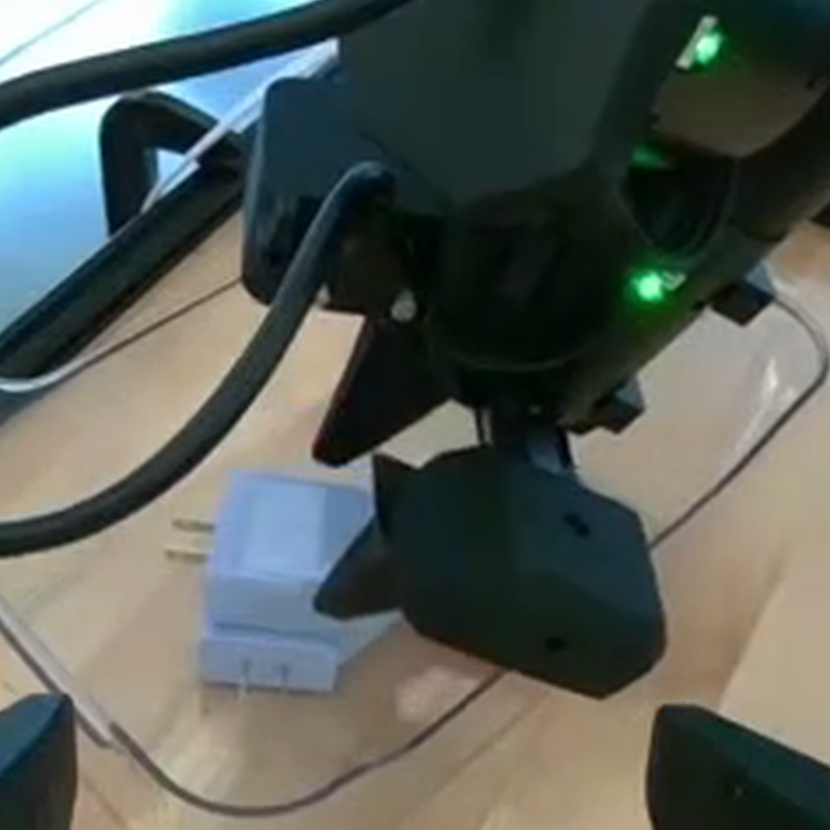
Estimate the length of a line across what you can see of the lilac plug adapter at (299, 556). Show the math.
True size ≈ 7.0 cm
Edges: (292, 687), (304, 478)
Size in the image = √((304 - 292)² + (687 - 478)²) = 209 px
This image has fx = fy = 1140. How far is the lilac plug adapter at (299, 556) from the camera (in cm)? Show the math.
Depth = focal length × true size / size in the image = 1140 × 7.0 / 209 = 38.2 cm
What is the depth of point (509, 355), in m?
0.263
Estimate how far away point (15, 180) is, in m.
1.974
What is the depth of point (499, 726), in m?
0.384
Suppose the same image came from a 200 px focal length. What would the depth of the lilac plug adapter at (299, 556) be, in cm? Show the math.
Depth = focal length × true size / size in the image = 200 × 7.0 / 209 = 6.7 cm
